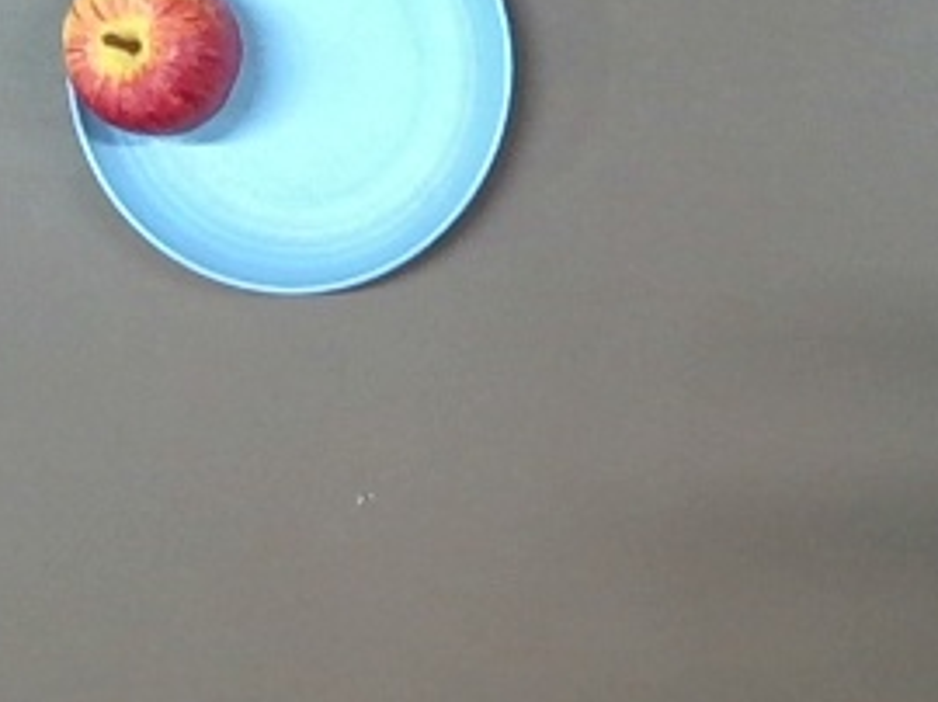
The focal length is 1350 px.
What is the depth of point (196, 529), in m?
0.66
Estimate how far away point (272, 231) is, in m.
0.62
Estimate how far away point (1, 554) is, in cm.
66.7
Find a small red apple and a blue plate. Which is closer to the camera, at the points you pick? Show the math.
Small red apple: at (151, 39), depth ≈ 56.1 cm
Blue plate: at (349, 147), depth ≈ 61.8 cm
Depths: 56.1 < 61.8
Closer to the camera: small red apple
